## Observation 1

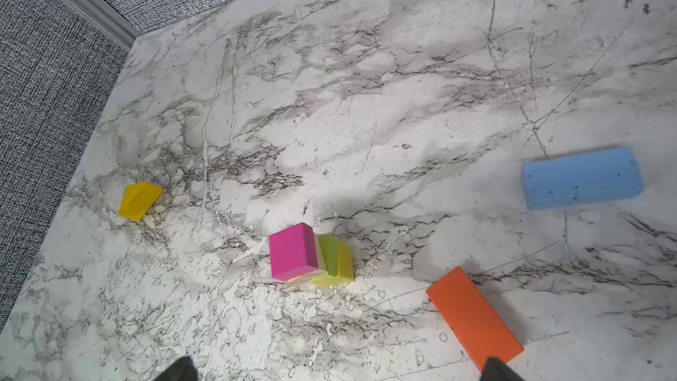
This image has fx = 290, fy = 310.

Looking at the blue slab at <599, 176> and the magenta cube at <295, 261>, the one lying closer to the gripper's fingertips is the magenta cube.
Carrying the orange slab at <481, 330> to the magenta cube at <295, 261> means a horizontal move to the left in the frame.
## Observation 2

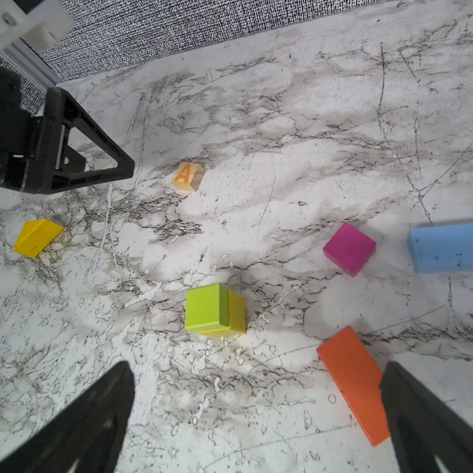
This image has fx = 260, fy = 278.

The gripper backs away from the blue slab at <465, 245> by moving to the left.
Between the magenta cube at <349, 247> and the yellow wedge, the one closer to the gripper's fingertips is the magenta cube.
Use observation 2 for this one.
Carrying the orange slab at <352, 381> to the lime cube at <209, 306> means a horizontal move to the left in the frame.
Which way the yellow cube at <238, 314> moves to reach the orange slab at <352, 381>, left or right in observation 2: right.
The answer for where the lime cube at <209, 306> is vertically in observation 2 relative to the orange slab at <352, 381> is up.
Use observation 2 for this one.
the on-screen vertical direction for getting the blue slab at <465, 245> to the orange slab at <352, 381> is down
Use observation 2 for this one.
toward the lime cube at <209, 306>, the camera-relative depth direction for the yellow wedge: closer
